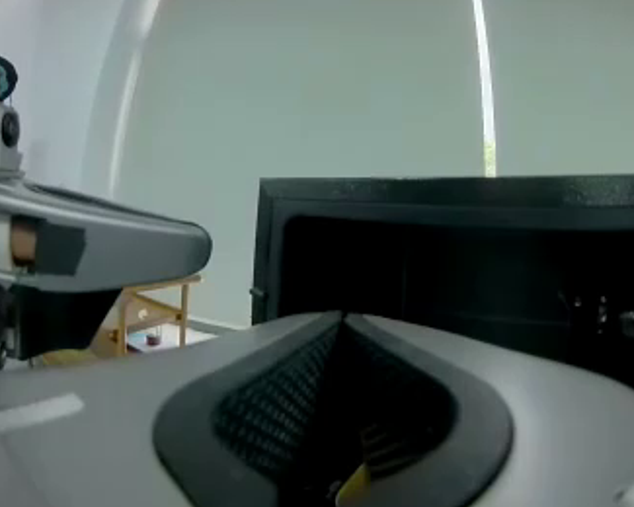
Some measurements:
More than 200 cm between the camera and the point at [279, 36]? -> No
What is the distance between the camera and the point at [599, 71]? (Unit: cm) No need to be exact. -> Roughly 82 cm
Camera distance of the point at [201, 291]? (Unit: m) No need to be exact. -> Roughly 1.35 m
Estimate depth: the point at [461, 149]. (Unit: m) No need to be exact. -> Roughly 1.02 m
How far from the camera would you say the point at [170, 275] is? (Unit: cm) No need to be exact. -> Roughly 14 cm
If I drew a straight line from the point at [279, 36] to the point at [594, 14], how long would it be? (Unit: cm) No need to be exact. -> Roughly 160 cm
